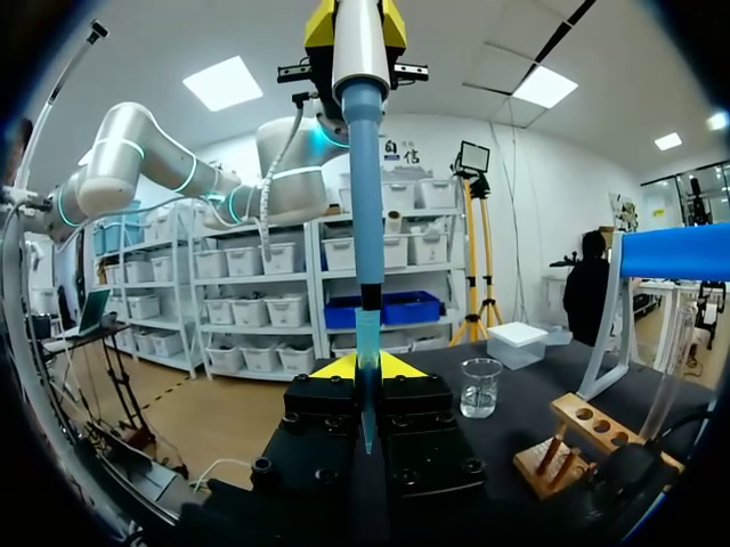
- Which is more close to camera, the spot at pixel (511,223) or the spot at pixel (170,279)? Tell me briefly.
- Going with the spot at pixel (170,279).
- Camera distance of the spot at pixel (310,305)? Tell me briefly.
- 175 centimeters or so.
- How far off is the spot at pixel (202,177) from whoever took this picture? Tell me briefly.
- Maybe 46 centimeters.
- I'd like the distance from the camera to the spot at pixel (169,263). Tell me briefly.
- Approximately 172 centimeters.
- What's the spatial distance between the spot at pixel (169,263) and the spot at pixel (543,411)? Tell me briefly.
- Somewhere around 266 centimeters.
